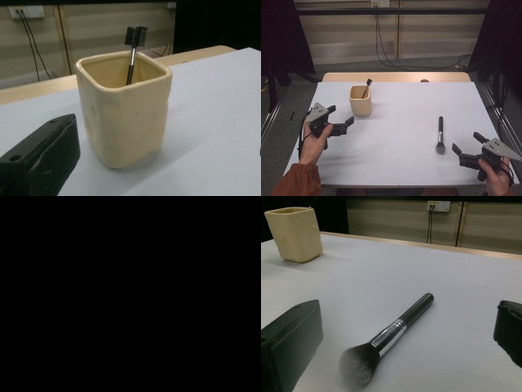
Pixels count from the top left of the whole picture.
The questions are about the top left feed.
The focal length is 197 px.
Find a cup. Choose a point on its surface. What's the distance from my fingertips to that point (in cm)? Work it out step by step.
Where the fingertips would meet: at (166, 121), depth ≈ 11.4 cm
Cup: at (124, 110), depth ≈ 17.7 cm
Forward = object depth − fingertip depth = 17.7 − 11.4 = 6.3 cm
Right of the fingertips ≈ -3.3 cm
Down from the fingertips ≈ -0.5 cm
Distance = √(forward² + right² + down²) = √(6.3² + (-3.3)² + (-0.5)²) = 7.1 cm
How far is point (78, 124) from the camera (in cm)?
28.8
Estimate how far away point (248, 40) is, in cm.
115.0
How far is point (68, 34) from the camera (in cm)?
133.4
